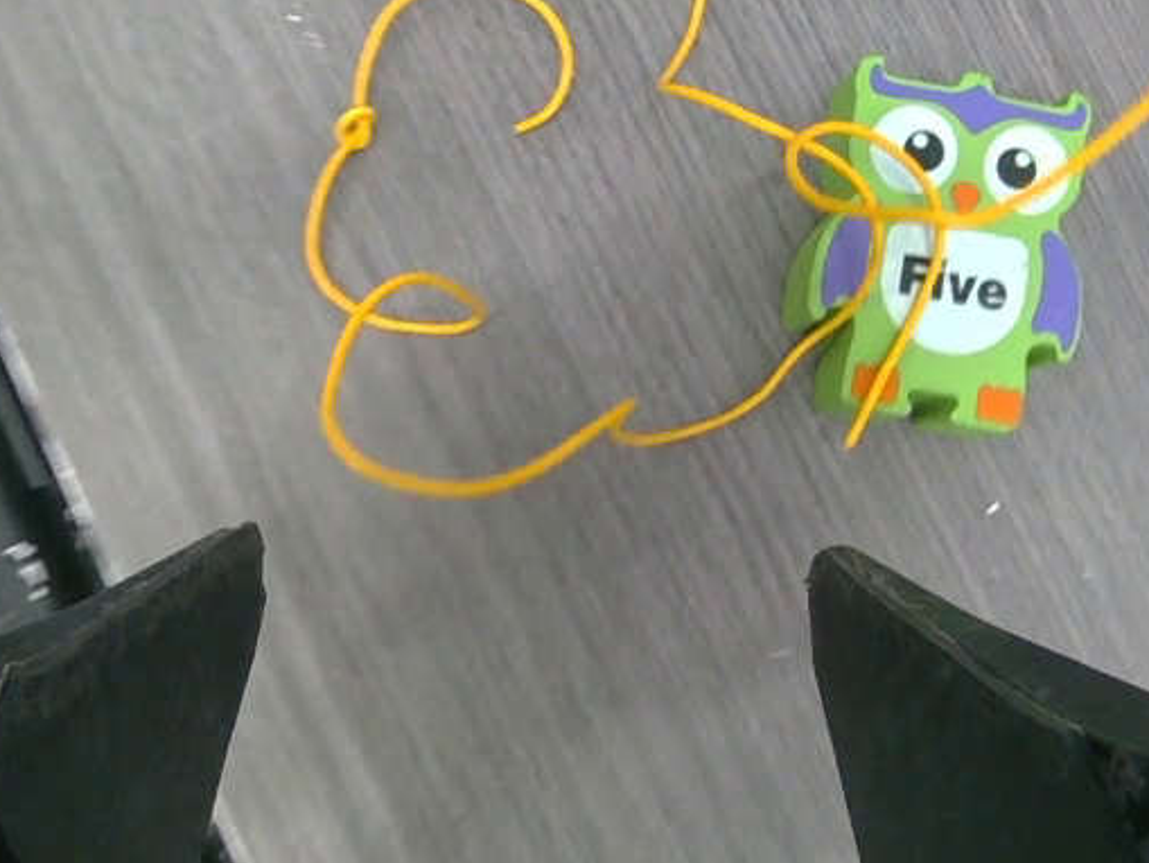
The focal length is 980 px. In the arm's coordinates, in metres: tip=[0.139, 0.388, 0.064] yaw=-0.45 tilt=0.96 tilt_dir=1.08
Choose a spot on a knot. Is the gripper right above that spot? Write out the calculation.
Knot: pixel (362, 118)
Where the gripper would land: (519, 552)
Gap right in the picture ~ -0.033 m
Gap up in the picture ~ 0.089 m
Picture right, in the arm's axes = (cos(yaw), sin(yaw)) = (cos(-0.45), sin(-0.45)) = (0.900, -0.435)
Picture up, in the arm's axes = (-sin(yaw), cos(yaw)) = (0.435, 0.900)
Move = gap right * picture right + gap up * picture up = -0.033 * (0.900, -0.435) + 0.089 * (0.435, 0.900) = (0.009, 0.094) m
Goal = tip + move = (0.139, 0.388) + (0.009, 0.094) = (0.148, 0.482) m
Distance to move = sqrt(0.009**2 + 0.094**2) = 0.094 m
Lined up (within 0.02 m)? 0.094 >= 0.02, so no
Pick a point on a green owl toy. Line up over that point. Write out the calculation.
Green owl toy: pixel (985, 141)
Where the gripper would land: (519, 552)
Gap right in the picture ~ 0.090 m
Gap up in the picture ~ 0.080 m
Picture right, in the arm's axes = (cos(yaw), sin(yaw)) = (cos(-0.45), sin(-0.45)) = (0.900, -0.435)
Picture up, in the arm's axes = (-sin(yaw), cos(yaw)) = (0.435, 0.900)
Move = gap right * picture right + gap up * picture up = 0.090 * (0.900, -0.435) + 0.080 * (0.435, 0.900) = (0.116, 0.033) m
Goal = tip + move = (0.139, 0.388) + (0.116, 0.033) = (0.255, 0.421) m
Distance to move = sqrt(0.116**2 + 0.033**2) = 0.121 m
Already lined up (within 0.02 m)? 0.121 >= 0.02, so no
